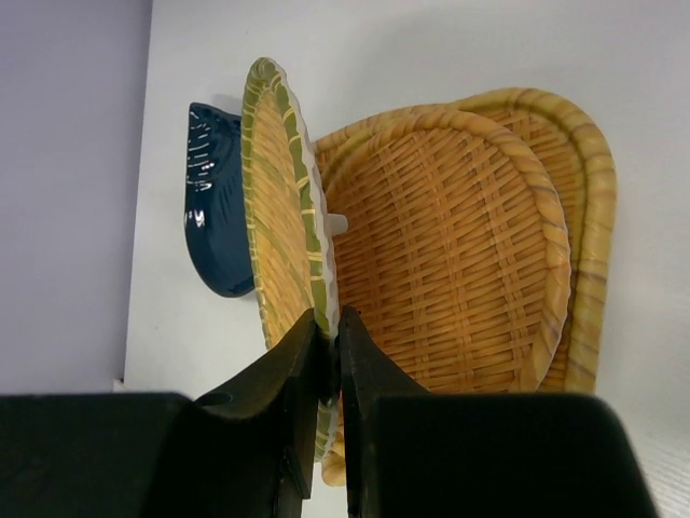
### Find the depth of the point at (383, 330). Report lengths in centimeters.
21.8

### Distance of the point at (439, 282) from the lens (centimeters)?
19.6

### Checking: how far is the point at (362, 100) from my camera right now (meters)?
0.312

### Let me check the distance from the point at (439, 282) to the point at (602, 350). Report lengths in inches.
3.4

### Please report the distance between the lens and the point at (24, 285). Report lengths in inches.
22.3

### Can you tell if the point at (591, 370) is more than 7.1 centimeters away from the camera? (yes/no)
yes

